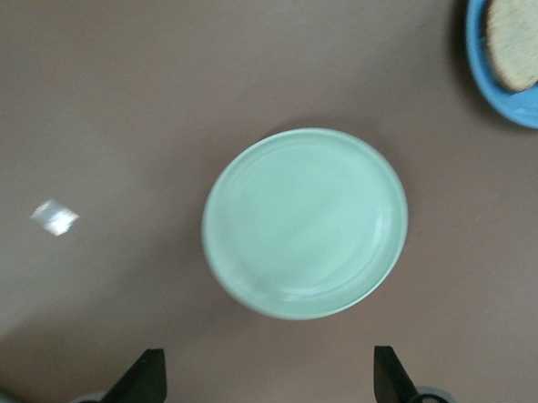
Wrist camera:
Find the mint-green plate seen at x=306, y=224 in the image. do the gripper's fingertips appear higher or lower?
lower
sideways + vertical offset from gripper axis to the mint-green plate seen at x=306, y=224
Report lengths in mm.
22 millimetres to the right, then 42 millimetres up
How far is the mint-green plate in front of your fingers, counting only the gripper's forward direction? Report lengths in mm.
205 millimetres
